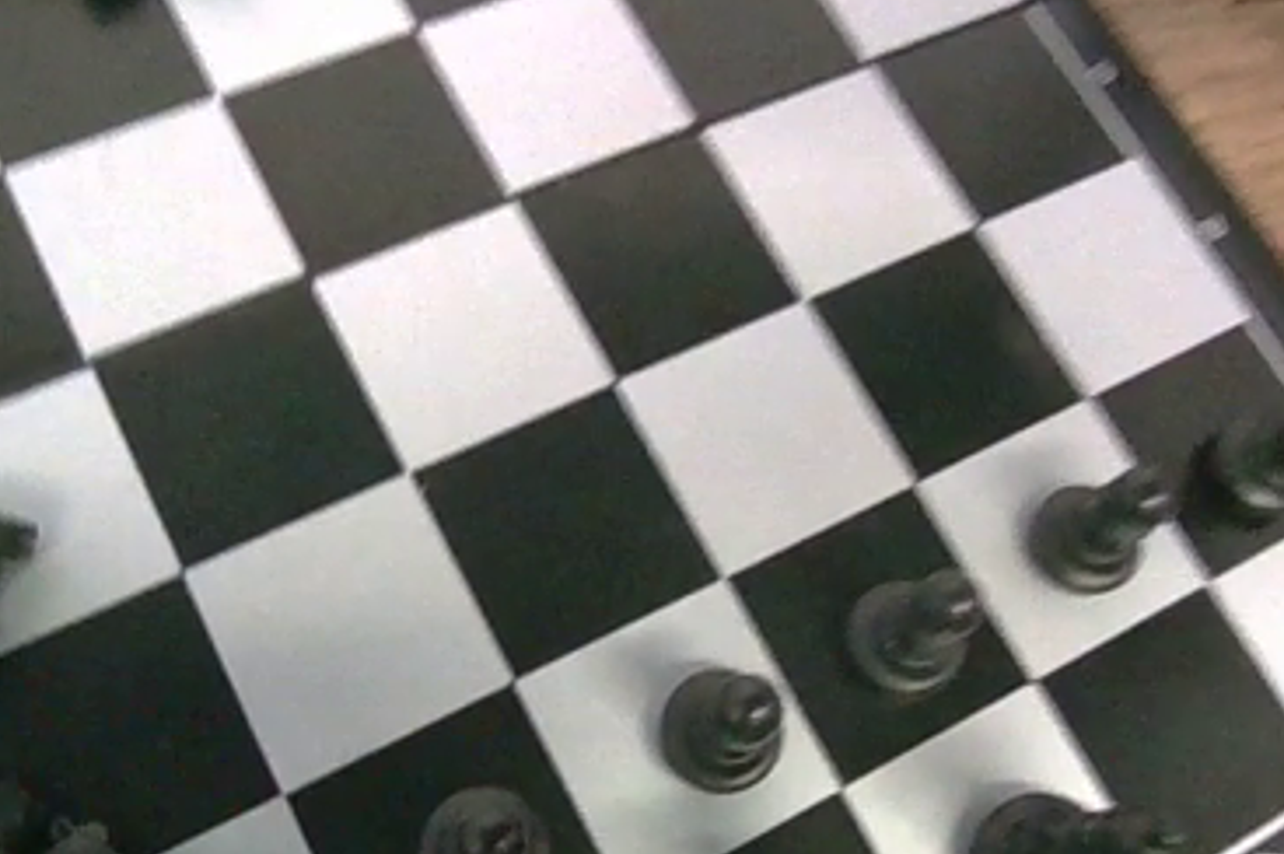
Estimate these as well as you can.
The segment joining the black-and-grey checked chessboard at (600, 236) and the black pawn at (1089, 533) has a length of 3.2 inches.
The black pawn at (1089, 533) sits 7.2 inches from the camera.
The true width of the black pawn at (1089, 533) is 0.6 inches.
